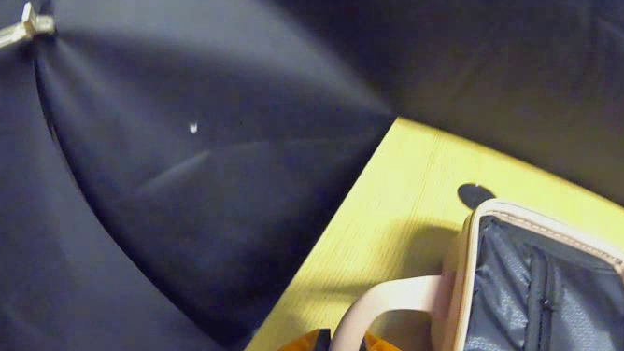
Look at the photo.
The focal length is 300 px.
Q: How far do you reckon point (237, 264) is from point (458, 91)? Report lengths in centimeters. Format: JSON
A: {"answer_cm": 41.7}
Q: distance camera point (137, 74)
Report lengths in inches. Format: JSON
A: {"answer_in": 11.7}
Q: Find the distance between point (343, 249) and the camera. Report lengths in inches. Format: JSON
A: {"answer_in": 11.1}
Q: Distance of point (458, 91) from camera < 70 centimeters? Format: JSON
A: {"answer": true}
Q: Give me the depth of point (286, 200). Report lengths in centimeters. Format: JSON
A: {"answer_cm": 46.9}
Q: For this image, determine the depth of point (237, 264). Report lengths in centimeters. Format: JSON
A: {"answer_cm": 43.5}
